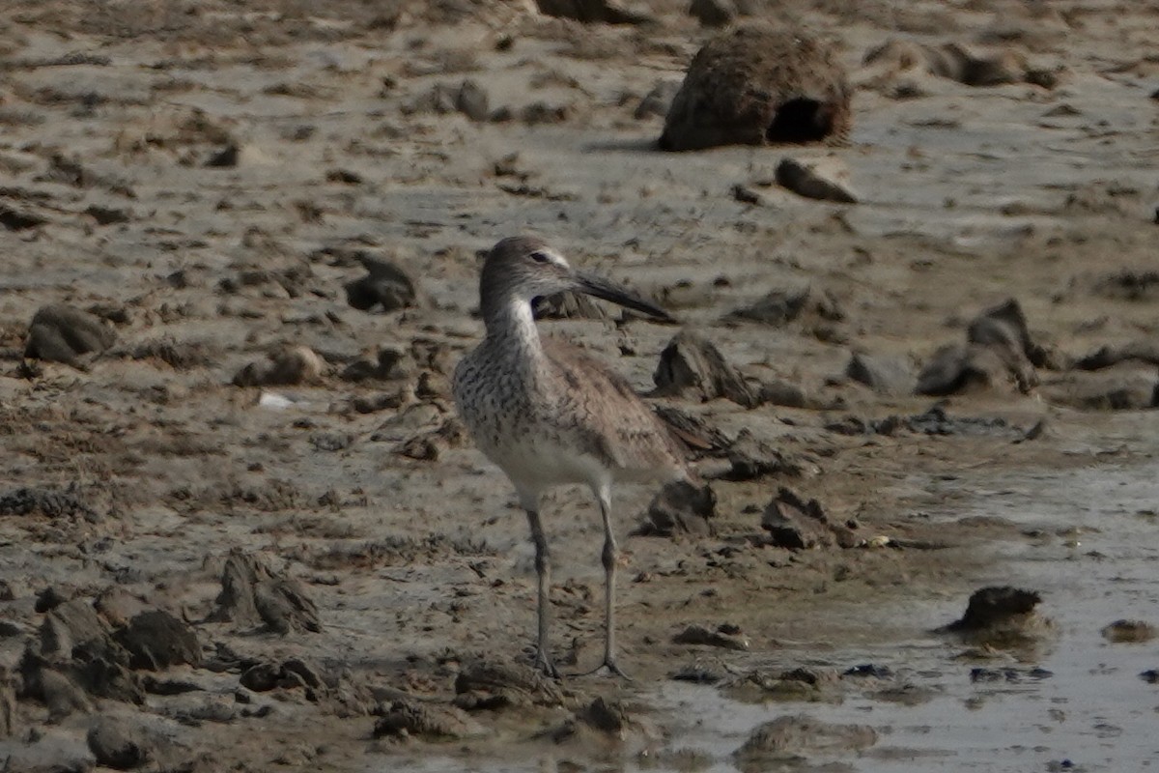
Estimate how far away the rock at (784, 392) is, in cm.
1985.9
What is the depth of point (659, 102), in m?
27.531
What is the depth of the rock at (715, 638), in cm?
1510.2
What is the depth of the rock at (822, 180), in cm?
2512.5
